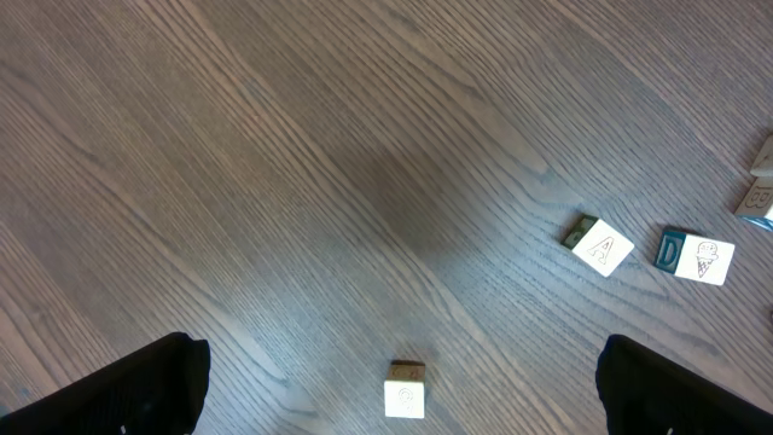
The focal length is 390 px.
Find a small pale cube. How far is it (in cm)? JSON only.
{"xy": [404, 384], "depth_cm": 30.2}
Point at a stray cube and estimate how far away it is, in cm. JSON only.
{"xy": [597, 243], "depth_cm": 27.1}
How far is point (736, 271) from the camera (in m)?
0.287
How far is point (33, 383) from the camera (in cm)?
39.4
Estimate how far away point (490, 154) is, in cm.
30.8
